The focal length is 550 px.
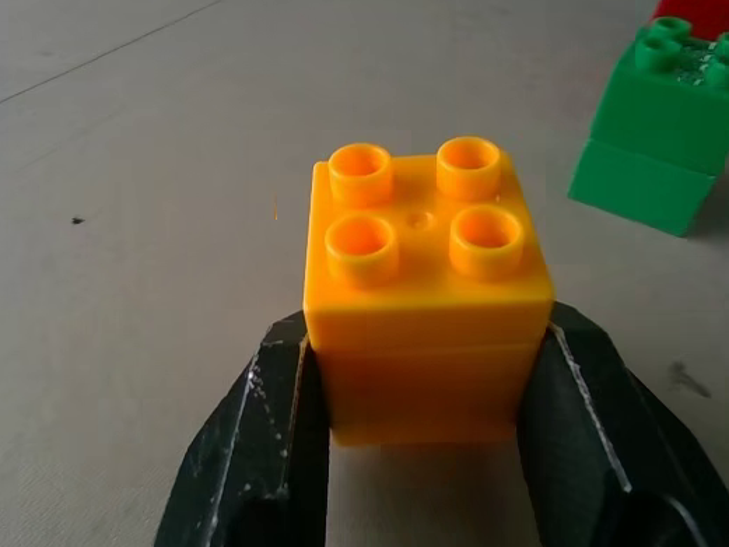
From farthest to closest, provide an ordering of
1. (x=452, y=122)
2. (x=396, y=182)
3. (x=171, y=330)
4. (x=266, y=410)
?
(x=452, y=122)
(x=171, y=330)
(x=396, y=182)
(x=266, y=410)

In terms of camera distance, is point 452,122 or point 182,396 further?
point 452,122

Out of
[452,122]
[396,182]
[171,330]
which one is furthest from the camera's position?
[452,122]

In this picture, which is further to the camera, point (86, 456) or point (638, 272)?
point (638, 272)

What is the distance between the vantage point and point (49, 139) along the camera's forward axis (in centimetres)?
17.4

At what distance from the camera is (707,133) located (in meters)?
0.133

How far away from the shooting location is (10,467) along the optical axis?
10.0cm

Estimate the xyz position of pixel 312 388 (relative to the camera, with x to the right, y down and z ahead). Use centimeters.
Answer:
(-0.7, 1.7, 7.9)

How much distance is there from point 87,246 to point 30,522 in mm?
70

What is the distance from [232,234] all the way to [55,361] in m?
0.051

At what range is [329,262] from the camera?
2.94 inches

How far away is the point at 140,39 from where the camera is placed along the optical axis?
22.0cm

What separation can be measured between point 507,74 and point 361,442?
0.526 ft

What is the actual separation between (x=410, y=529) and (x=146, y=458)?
0.164ft

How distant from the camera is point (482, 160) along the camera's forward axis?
8.9cm

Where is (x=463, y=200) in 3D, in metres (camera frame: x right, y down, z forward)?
(0.015, -0.011, 0.084)

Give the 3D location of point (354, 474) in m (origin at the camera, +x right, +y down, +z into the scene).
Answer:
(-0.002, 0.035, 0.094)

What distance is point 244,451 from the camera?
0.062 m

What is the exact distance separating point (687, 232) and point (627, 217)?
16 mm

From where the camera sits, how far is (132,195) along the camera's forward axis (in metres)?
0.156

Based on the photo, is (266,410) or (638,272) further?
(638,272)

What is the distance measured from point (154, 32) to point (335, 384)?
0.199 m

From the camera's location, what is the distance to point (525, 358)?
78mm
